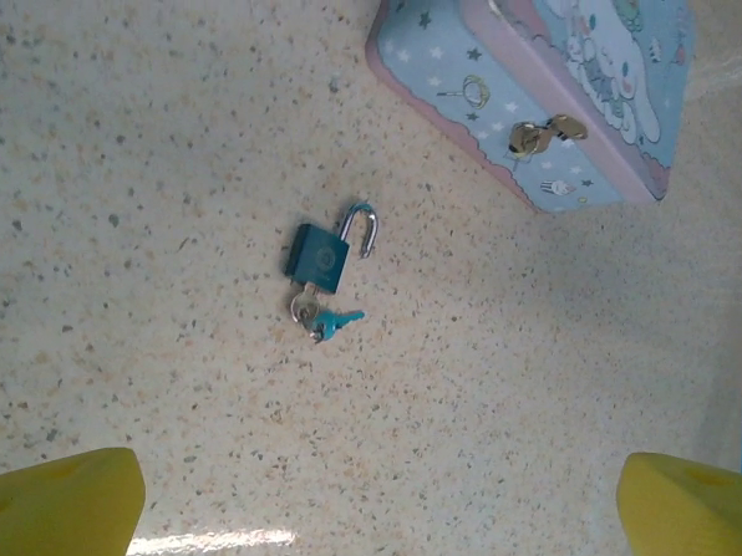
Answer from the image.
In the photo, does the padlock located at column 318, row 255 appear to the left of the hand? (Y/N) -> Y
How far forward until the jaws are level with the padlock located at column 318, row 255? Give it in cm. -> 12.6 centimetres
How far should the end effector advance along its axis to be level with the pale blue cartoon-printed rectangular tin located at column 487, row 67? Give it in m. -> 0.166 metres
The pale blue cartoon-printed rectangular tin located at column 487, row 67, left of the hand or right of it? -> right
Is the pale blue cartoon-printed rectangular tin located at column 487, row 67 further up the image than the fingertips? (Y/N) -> Y
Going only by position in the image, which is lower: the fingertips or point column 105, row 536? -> point column 105, row 536
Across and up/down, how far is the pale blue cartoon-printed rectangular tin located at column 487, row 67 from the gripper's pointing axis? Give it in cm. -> right 4.6 centimetres / up 6.7 centimetres
